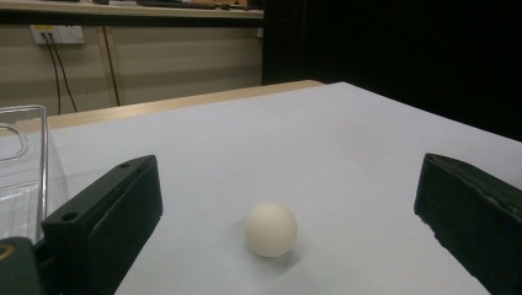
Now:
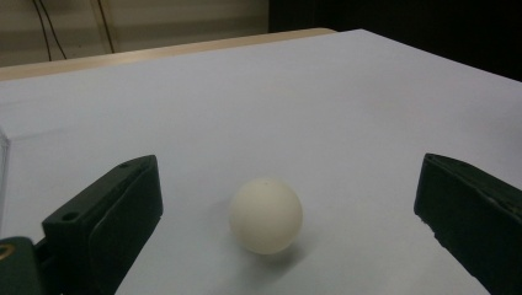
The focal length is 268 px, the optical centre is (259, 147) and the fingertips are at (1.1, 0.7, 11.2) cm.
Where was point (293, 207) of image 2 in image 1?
[290, 220]
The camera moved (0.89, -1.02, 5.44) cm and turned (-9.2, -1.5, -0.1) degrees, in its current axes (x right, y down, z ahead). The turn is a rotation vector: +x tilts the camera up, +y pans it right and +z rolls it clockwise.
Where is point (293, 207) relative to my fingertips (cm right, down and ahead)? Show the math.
Same point in image 1: (290, 220)
Lens distortion: small
Without the rotation = (290, 220) rotated by (9.2, 1.5, 0.1) degrees = (296, 176)
Parallax in y = 176 − 207 = -31 px
Pixels from centre = 176 − 147 = 29 px
Depth = (focal length × move down − pixels from centre × move ahead) ÷ parallax = (268 × (-1.02) − 29 × 5.44) ÷ (-31) = (-273.36 − 157.76) ÷ (-31) = -431.12 ÷ (-31) = 13.9 cm
Right of the camera = (x − centre x) × depth ÷ focal length = (293 − 259) × 13.9 ÷ 268 = 1.8 cm
Down from the camera = (y − centre y) × depth ÷ focal length = (207 − 147) × 13.9 ÷ 268 = 3.1 cm
Offset = (right, down, depth) − fingertips = (1.8, 3.1, 13.9) − (1.1, 0.7, 11.2) = (0.7, 2.4, 2.7) cm
Between the fingers? no
